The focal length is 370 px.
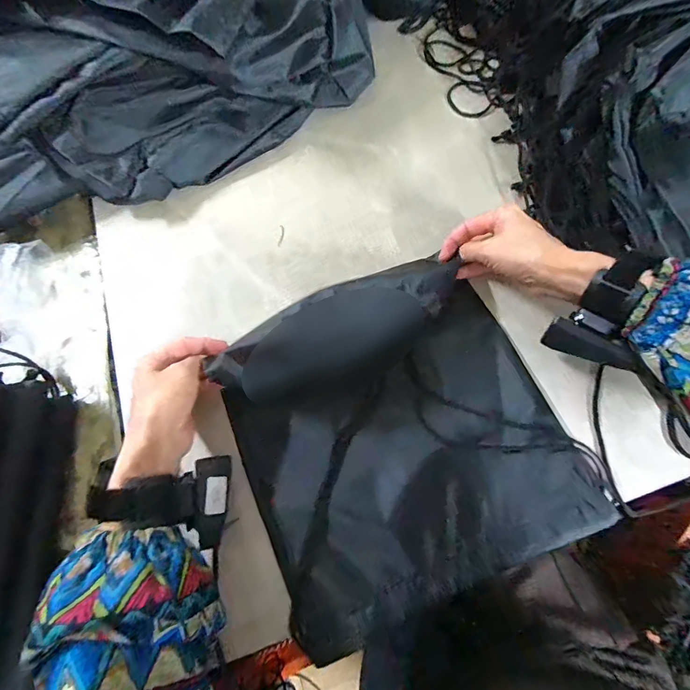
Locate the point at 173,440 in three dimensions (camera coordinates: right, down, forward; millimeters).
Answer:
(-139, 77, 301)

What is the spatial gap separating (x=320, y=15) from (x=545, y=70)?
0.274m

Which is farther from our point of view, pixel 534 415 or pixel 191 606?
pixel 534 415

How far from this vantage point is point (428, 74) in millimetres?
517

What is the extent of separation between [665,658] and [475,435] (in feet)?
2.157

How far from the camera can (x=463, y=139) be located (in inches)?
18.70

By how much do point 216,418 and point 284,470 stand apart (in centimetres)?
9.0

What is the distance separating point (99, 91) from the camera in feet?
1.343

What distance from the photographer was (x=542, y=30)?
1.522 feet

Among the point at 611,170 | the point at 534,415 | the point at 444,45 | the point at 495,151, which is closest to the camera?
the point at 534,415

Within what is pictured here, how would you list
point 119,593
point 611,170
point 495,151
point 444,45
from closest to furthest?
point 119,593 → point 611,170 → point 495,151 → point 444,45

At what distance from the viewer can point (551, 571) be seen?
1.406ft

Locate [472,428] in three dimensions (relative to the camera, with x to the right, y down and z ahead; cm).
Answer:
(12.1, 7.9, 35.0)

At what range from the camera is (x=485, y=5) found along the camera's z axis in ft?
1.727

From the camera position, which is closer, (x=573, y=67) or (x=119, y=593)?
(x=119, y=593)

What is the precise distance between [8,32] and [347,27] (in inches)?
14.67

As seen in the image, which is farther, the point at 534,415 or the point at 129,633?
the point at 534,415

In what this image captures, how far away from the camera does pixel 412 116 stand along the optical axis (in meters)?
0.501

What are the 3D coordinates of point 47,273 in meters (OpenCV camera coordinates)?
(-0.361, -0.087, 0.450)

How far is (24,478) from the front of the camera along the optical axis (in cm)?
36.1

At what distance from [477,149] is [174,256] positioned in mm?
400

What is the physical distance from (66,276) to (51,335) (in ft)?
0.246

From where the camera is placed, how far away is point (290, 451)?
34.8 centimetres
